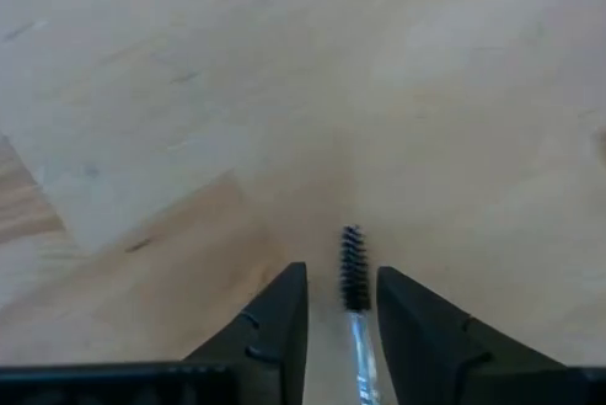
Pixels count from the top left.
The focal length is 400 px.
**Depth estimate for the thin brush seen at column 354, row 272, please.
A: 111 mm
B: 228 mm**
A: 111 mm

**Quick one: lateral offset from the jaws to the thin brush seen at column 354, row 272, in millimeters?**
Right 2 mm.

